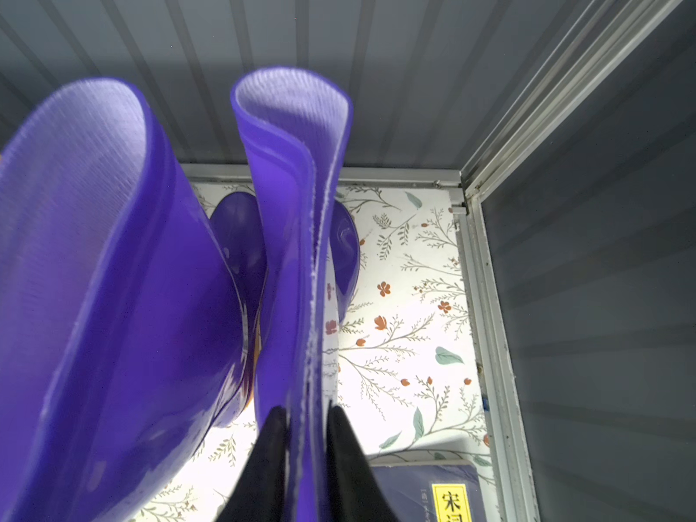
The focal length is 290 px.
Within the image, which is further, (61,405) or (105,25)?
(105,25)

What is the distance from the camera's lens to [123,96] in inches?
3.87

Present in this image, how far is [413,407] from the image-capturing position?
33.1 centimetres

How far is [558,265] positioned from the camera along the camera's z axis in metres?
0.339

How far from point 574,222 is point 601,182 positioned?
0.040 meters

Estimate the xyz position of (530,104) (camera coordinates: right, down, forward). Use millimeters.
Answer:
(195, -159, 345)

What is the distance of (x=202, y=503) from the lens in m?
0.276

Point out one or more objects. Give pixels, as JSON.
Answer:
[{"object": "outermost purple boot", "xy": [284, 202]}]

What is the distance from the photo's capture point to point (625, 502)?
27.0 cm

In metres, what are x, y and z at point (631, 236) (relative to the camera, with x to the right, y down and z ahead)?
(0.225, -0.019, 0.269)

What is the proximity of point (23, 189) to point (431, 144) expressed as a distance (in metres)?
0.411

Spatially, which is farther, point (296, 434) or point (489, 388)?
point (489, 388)

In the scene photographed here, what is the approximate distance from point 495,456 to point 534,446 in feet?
0.190

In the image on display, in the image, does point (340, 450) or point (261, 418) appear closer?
point (340, 450)

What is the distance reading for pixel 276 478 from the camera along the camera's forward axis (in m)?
0.062

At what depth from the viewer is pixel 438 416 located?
13.05 inches

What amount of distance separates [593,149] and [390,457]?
33.9 centimetres

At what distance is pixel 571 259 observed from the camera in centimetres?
32.4
